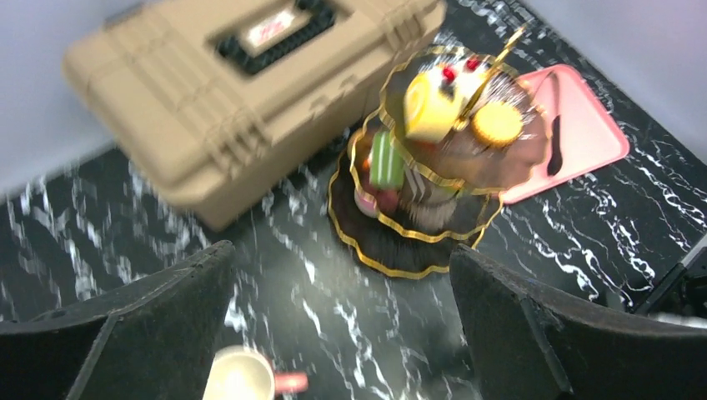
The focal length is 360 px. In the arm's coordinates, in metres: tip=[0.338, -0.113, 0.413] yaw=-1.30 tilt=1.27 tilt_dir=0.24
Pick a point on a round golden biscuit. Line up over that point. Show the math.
Round golden biscuit: pixel (497, 121)
Spot straight below the gripper: (316, 321)
Offset right in the image ≈ 0.169 m
Offset up in the image ≈ 0.175 m
Image right, in the arm's axes = (cos(yaw), sin(yaw)) = (cos(-1.30), sin(-1.30)) = (0.267, -0.964)
Image up, in the arm's axes = (-sin(yaw), cos(yaw)) = (0.964, 0.267)
Move = offset right · image right + offset up · image up = 0.169 · (0.267, -0.964) + 0.175 · (0.964, 0.267) = (0.214, -0.116) m
Goal = tip + move = (0.338, -0.113) + (0.214, -0.116) = (0.552, -0.229) m
Distance to move = √(0.214² + (-0.116)²) = 0.243 m
Already lined up (within 0.02 m)? 0.243 ≥ 0.02, so no
